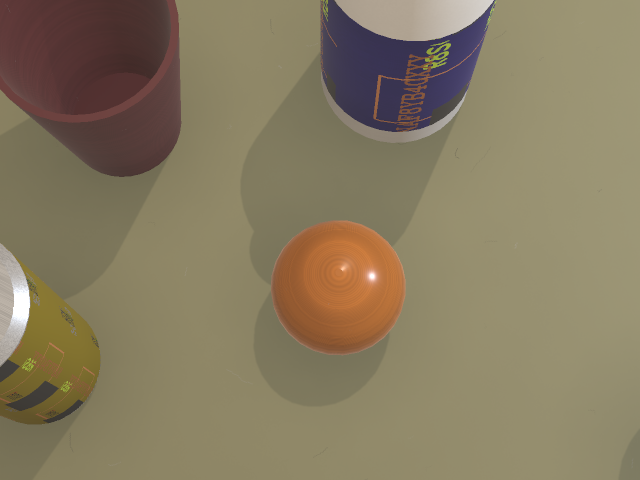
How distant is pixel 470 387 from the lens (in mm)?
504

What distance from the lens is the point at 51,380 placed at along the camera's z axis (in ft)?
1.427

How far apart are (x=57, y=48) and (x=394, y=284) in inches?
6.88

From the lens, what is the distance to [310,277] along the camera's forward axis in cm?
46.1

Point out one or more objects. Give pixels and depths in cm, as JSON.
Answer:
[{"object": "cup", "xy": [97, 76], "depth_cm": 53.3}]

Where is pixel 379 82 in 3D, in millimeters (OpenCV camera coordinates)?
(24, -63, 466)

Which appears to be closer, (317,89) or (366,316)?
(366,316)

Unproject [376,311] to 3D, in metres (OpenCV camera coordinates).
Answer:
(0.023, 0.028, 0.464)

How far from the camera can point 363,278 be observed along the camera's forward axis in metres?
0.460

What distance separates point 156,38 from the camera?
490 millimetres

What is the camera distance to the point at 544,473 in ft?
1.624

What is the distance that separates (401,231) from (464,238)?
0.028 m

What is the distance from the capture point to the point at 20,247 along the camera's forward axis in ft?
1.706

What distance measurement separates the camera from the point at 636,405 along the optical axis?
19.76 inches

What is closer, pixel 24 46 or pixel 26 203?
pixel 24 46

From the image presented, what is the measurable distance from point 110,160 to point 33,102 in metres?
0.041

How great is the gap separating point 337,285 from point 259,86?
0.125 m
